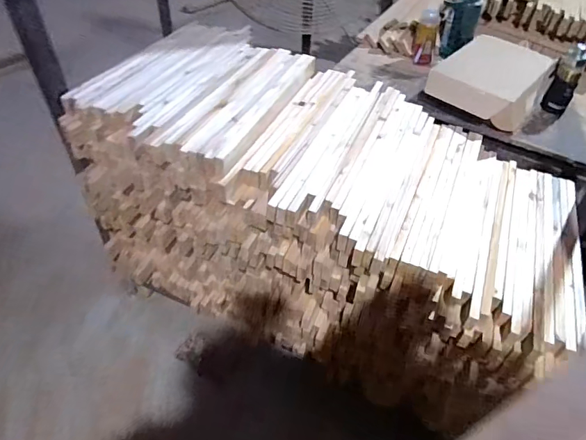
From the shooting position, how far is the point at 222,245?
101.8 cm

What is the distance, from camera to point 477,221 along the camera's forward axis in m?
1.010

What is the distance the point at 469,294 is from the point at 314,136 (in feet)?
1.627

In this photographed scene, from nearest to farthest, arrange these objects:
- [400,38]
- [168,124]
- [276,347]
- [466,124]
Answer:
[168,124] → [466,124] → [276,347] → [400,38]

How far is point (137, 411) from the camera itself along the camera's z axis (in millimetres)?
1473

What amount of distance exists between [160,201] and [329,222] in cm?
41.9

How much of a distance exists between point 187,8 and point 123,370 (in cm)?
118.2

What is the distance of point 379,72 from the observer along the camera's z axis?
1.407 metres

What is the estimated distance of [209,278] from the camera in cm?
129.2

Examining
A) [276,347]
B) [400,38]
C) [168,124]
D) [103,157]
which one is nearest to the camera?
[168,124]

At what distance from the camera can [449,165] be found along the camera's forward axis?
104.8 cm

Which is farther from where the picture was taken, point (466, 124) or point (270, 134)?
point (466, 124)

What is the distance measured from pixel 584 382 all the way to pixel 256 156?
81.1 centimetres

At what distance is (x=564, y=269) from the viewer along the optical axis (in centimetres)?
91.0

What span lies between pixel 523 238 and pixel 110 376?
53.06 inches

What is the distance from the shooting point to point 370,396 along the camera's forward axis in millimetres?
1235

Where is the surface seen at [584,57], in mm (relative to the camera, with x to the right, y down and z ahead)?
(857, -476, 1138)

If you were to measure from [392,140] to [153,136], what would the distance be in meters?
0.548

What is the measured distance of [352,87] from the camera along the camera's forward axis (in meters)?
1.186

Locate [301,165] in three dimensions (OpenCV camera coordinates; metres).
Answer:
(0.021, -0.125, 0.950)

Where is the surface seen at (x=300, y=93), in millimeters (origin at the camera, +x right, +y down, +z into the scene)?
(23, -350, 1151)

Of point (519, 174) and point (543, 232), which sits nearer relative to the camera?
point (543, 232)

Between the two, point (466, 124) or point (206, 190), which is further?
point (466, 124)
